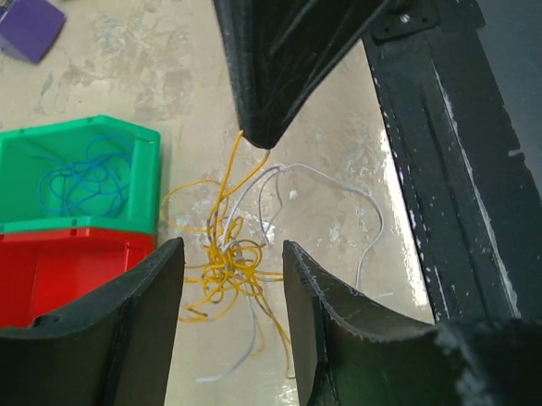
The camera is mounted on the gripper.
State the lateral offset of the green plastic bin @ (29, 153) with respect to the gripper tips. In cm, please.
left by 26.1cm
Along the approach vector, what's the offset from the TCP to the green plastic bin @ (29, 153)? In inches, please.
about 9.7in
